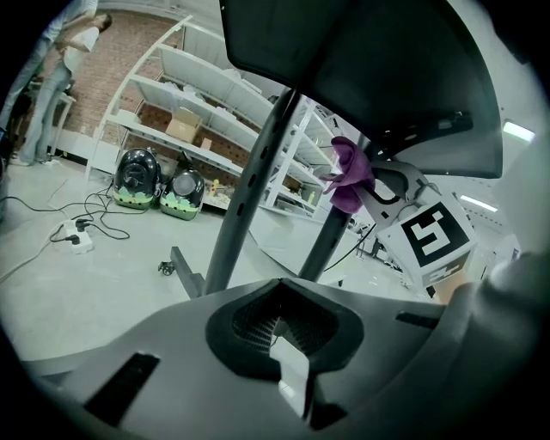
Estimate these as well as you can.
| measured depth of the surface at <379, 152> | 22 cm |
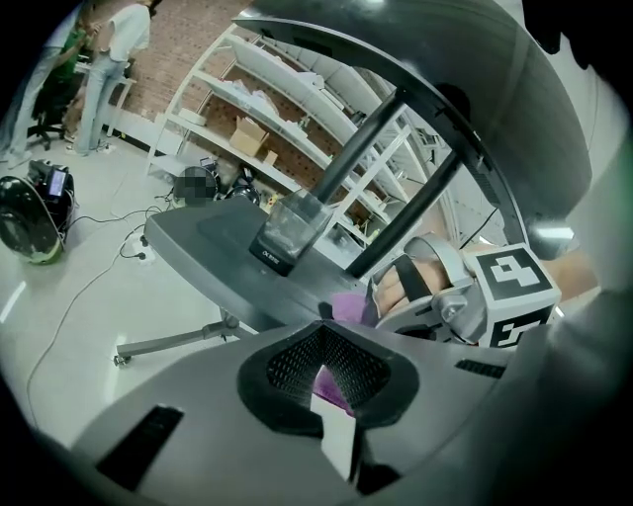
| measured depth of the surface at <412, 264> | 14 cm |
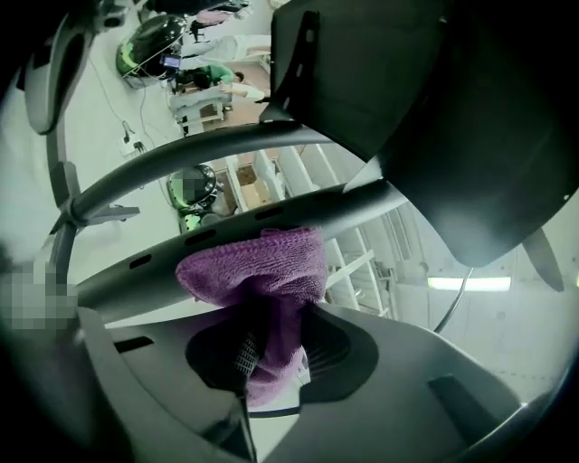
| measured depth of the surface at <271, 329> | 9 cm |
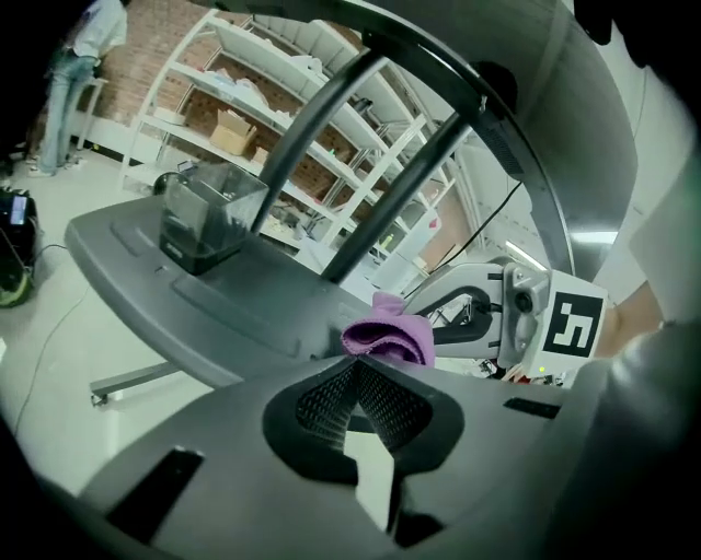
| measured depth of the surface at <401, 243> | 234 cm |
